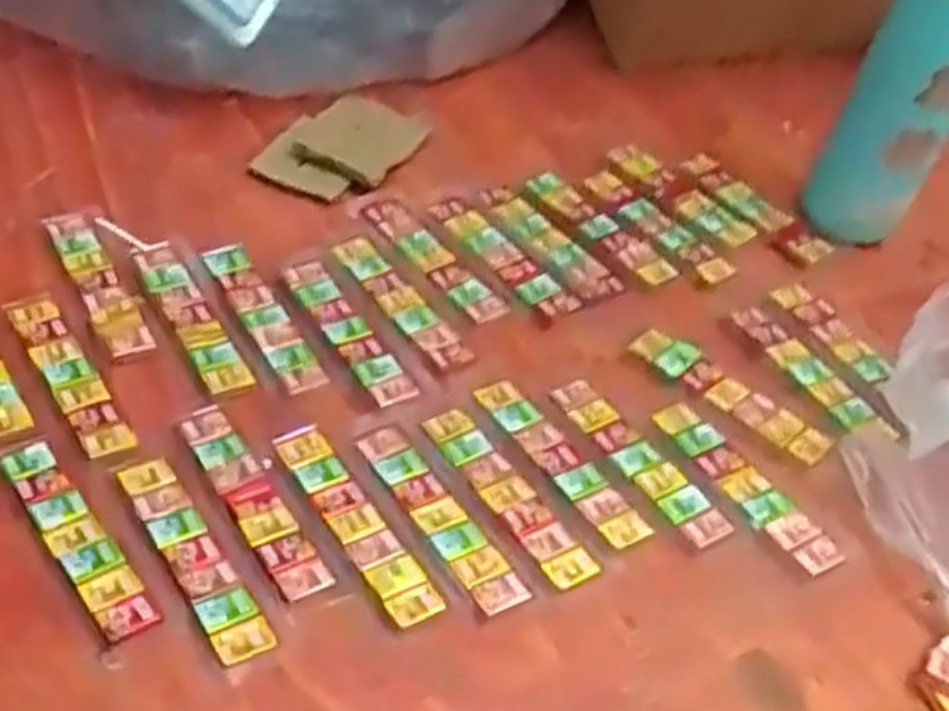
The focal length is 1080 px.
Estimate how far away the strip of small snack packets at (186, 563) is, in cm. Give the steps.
Edges: (141, 461), (252, 660)
Physical size ≈ 10.3 cm
Size in the image = √((252 - 141)² + (660 - 461)²) = 228 px
Depth = focal length · physical size / size in the image = 1080 · 10.3 / 228 = 48.8 cm
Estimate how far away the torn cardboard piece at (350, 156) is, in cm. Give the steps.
Edges: (249, 168), (429, 126)
Physical size ≈ 12.1 cm
Size in the image = √((429 - 249)² + (168 - 126)²) = 185 px
Depth = focal length · physical size / size in the image = 1080 · 12.1 / 185 = 70.6 cm
